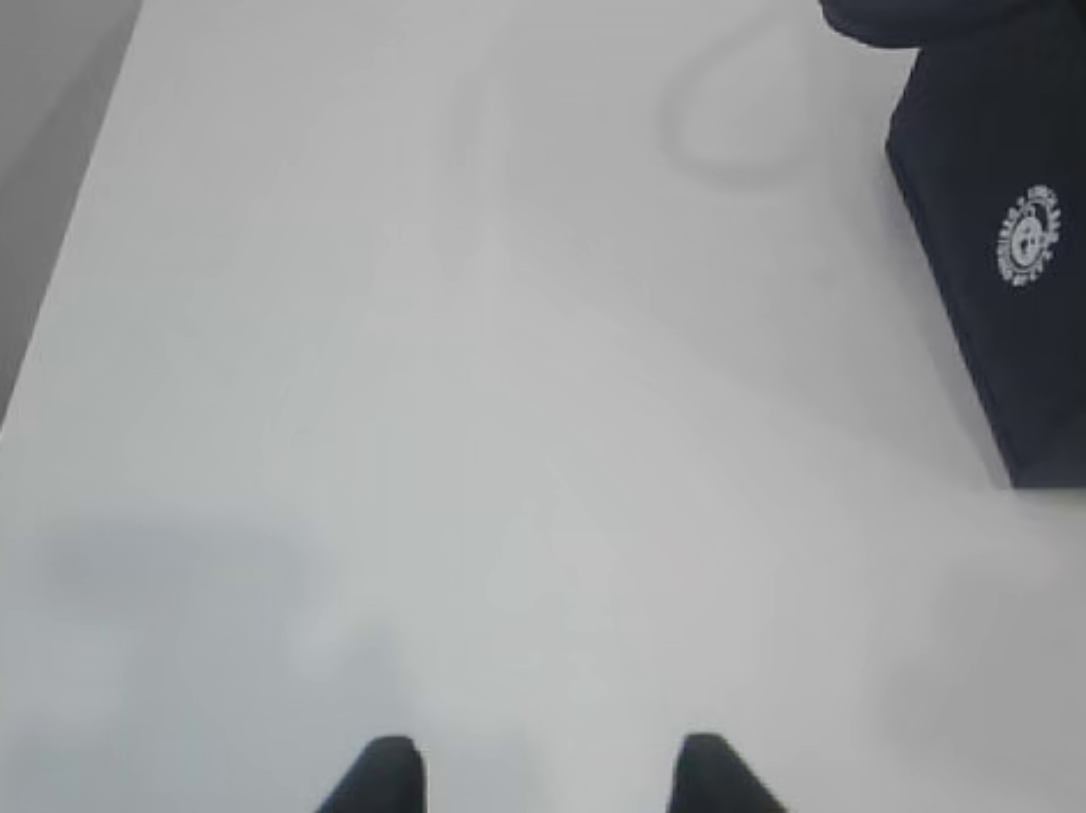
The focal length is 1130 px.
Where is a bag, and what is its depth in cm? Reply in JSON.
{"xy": [1073, 148], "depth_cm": 37.8}
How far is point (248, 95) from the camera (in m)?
0.633
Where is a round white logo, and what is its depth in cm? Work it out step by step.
Pixel: (1034, 225)
Edge pixels: (1009, 283), (1049, 190)
Size in the image = sqrt((1049 - 1009)**2 + (283 - 190)**2) = 101 px
True size ~ 3.6 cm
Depth = focal length * true size / size in the image = 1130 * 3.6 / 101 = 40.3 cm
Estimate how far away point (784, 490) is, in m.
0.433
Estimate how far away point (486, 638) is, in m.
0.407
